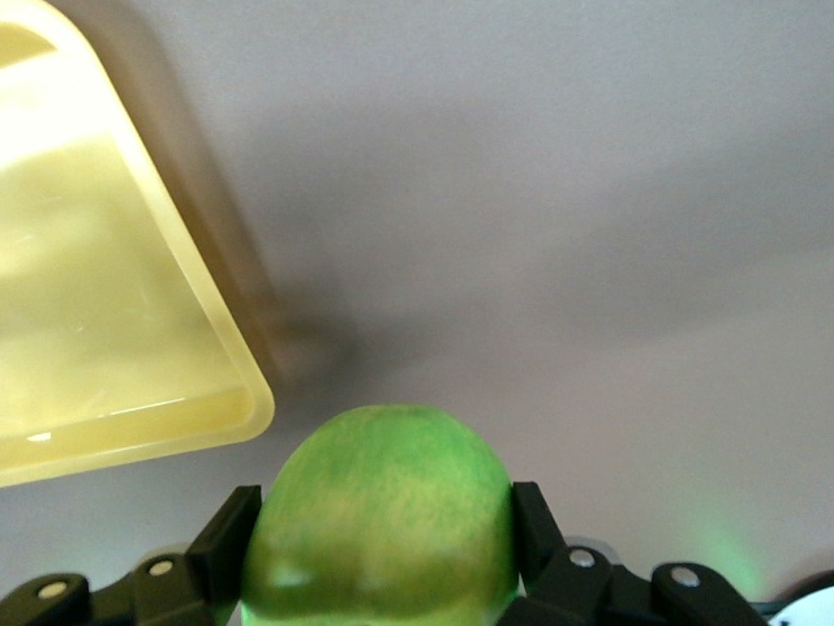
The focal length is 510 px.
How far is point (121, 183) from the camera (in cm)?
27.7
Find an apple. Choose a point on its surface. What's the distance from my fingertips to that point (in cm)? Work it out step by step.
Where the fingertips would meet: at (386, 498), depth: about 16.4 cm
Apple: at (383, 528), depth: about 11.7 cm
Forward = object depth - fingertip depth = 11.7 - 16.4 = -4.7 cm
Right of the fingertips: about 0.2 cm
Down from the fingertips: about -1.0 cm
Total distance = sqrt(forward^2 + right^2 + down^2) = sqrt((-4.7)^2 + 0.2^2 + (-1.0)^2) = 4.8 cm
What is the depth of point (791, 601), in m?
0.432
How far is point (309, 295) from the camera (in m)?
0.312
